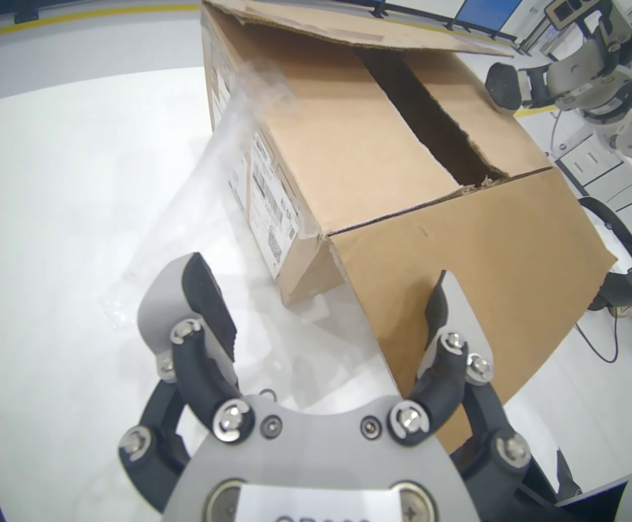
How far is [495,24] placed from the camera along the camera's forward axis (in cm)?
304.1

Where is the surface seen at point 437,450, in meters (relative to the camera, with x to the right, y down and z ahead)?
(0.027, 0.045, 0.053)

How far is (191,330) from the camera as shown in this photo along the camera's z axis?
78 mm

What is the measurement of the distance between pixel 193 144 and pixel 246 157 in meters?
0.180

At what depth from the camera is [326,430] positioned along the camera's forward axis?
2.23 inches

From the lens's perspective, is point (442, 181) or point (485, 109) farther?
point (485, 109)

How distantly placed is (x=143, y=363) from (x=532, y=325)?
1.000 feet

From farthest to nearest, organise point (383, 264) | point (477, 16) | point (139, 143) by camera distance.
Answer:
point (477, 16) > point (139, 143) > point (383, 264)

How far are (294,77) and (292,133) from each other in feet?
0.170

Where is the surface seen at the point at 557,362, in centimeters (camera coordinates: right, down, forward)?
(127.5, 55.1, 118.4)

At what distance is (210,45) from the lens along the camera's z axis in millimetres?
185

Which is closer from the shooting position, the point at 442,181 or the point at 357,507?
the point at 357,507

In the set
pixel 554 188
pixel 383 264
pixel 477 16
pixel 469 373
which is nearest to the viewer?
pixel 469 373

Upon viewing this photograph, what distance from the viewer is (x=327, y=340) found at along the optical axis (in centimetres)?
25.8

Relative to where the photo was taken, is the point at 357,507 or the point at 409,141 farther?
the point at 409,141

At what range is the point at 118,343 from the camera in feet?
0.671

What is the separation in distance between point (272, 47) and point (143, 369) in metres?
0.283

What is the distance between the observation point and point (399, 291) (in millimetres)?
117

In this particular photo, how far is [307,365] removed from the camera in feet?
0.798

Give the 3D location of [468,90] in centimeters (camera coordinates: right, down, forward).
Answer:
(15.7, -18.4, 24.2)

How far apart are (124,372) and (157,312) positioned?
184 mm

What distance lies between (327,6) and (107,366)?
3.104 metres

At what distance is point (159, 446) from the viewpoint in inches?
2.42
